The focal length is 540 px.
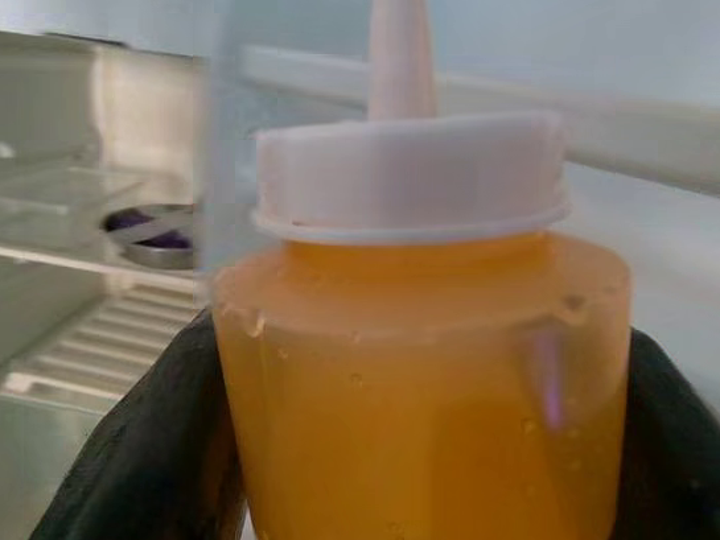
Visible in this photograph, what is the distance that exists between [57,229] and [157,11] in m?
0.24

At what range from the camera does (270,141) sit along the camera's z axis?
2.53 inches

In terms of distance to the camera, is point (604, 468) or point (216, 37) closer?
point (604, 468)

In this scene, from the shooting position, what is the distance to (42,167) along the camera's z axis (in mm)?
617

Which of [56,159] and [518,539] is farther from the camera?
[56,159]

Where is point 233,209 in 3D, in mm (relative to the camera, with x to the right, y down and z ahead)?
(-51, -25, 218)

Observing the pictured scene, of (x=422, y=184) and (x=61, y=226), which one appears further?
(x=61, y=226)

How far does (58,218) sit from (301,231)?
1.764ft

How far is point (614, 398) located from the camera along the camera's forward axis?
6.3 centimetres

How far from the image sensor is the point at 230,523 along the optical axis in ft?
0.22

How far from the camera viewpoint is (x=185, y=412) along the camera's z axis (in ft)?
0.20

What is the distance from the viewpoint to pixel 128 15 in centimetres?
40.6

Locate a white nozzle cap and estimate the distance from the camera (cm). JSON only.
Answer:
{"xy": [408, 169], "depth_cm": 5.6}

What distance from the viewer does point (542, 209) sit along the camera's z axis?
6.2 centimetres

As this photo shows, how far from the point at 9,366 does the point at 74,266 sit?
0.19m

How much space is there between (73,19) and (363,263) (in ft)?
1.51

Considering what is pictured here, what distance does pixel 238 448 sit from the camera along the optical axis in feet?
0.22

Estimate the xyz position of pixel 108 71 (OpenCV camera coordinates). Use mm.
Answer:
(-316, -249, 676)
